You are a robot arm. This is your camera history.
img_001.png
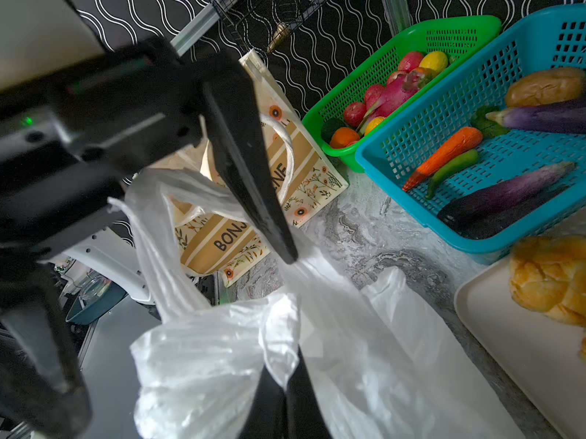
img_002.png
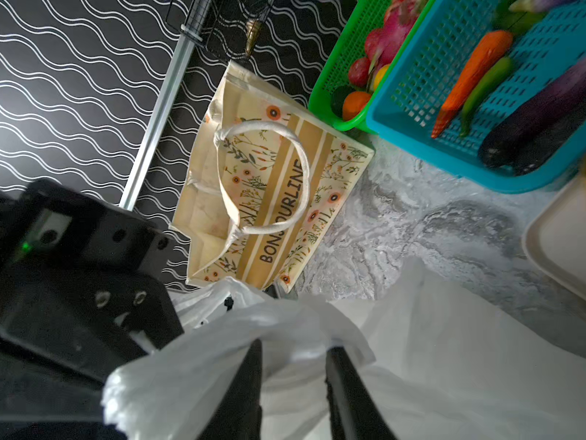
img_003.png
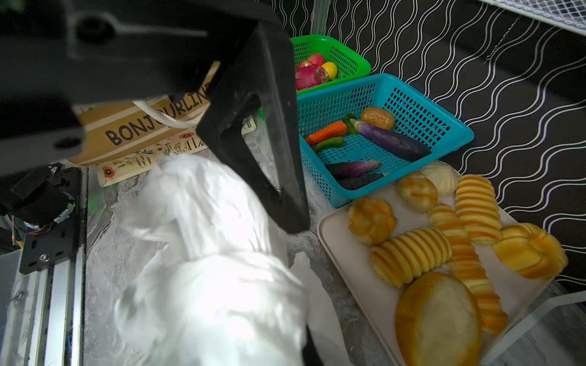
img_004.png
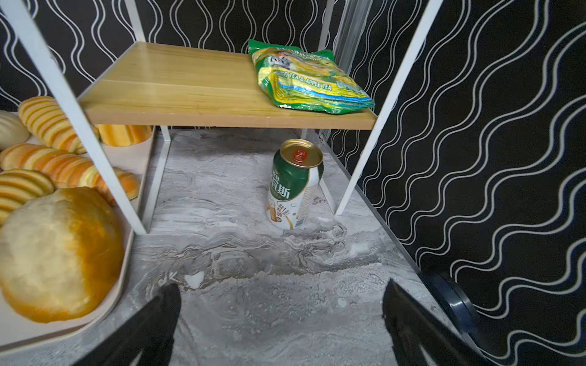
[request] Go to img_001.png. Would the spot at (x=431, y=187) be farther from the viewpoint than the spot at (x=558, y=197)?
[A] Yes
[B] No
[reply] A
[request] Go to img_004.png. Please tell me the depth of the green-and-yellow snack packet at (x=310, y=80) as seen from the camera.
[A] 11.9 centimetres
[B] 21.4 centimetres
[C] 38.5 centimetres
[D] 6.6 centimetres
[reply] B
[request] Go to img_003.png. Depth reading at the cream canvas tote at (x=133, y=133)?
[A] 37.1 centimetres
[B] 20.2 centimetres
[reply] A
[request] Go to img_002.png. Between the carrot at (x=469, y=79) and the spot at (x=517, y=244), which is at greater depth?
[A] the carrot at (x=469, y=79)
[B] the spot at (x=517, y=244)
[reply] A
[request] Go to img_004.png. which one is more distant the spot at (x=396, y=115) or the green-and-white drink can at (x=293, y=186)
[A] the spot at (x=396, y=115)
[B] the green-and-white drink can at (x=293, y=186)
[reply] A
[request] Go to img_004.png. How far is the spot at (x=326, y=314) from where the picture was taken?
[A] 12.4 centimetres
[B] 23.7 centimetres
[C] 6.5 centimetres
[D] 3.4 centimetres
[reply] B
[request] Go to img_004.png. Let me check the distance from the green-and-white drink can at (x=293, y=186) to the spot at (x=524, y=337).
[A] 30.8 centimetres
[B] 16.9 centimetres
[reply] A
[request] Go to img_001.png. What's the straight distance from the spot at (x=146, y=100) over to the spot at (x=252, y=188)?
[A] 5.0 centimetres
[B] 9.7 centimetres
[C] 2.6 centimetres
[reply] A
